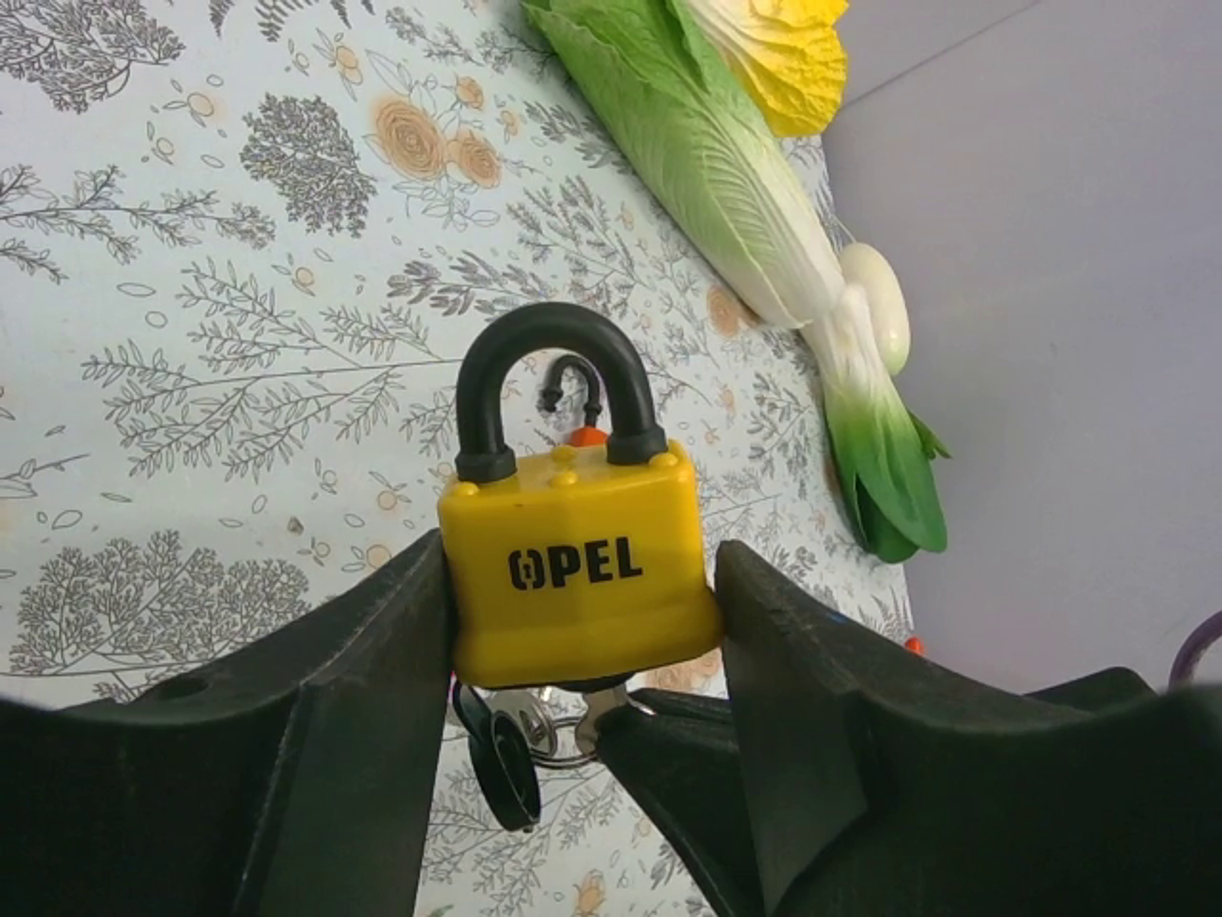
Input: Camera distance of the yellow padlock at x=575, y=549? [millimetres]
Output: Looks like 124 mm.
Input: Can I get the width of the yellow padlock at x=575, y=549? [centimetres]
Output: Somewhere near 4.3 cm.
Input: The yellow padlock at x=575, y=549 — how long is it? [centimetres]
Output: It's about 6.3 cm long.
